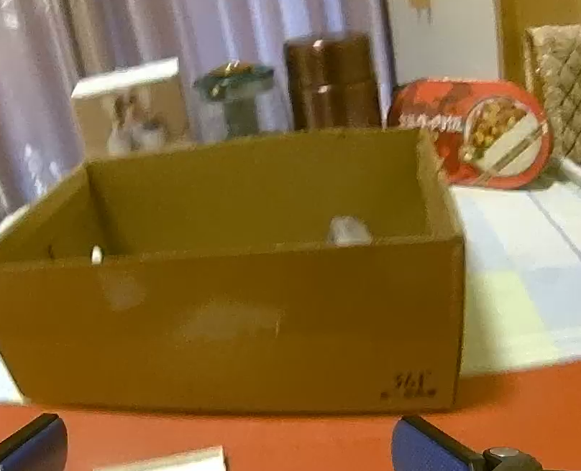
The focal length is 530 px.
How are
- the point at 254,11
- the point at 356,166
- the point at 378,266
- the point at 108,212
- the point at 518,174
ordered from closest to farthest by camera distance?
the point at 378,266, the point at 356,166, the point at 108,212, the point at 518,174, the point at 254,11

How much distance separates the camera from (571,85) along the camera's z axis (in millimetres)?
641

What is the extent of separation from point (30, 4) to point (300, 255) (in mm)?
1513

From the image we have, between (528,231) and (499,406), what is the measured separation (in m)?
0.256

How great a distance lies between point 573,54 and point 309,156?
0.432 meters

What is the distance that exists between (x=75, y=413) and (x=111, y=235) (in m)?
0.221

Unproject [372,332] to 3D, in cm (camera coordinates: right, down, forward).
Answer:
(4.8, 5.5, 30.6)

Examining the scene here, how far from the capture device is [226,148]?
0.488m

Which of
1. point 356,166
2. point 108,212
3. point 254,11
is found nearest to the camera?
point 356,166

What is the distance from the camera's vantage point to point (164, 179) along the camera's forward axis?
0.508m

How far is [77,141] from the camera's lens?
157.9cm

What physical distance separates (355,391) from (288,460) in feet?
0.200

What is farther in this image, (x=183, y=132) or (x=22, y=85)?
(x=22, y=85)

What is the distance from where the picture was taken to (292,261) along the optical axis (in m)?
0.289

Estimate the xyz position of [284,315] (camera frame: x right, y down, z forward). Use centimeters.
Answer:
(-0.3, 4.6, 30.7)

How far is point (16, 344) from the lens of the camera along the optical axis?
353 mm

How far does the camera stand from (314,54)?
1.984 feet

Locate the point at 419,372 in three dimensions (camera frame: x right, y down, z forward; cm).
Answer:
(8.1, 8.2, 31.8)

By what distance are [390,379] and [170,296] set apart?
0.475ft

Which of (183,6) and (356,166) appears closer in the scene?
(356,166)

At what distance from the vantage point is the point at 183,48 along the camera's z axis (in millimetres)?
1487

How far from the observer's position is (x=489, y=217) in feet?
1.849

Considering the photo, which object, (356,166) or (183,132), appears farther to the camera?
(183,132)
